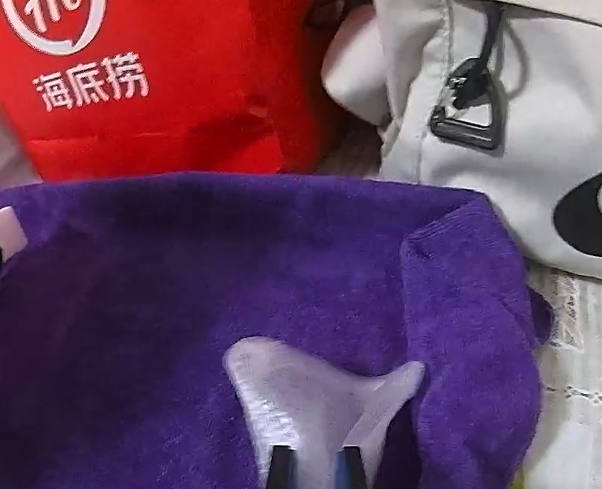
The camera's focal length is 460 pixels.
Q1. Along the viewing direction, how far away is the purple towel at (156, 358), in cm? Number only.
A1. 19.9

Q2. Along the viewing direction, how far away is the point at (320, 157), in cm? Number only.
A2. 28.8

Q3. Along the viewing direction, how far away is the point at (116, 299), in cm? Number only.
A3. 23.1

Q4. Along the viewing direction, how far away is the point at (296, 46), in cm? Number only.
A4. 23.5

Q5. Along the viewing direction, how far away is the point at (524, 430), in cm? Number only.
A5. 13.1

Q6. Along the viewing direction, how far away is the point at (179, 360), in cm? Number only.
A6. 19.6

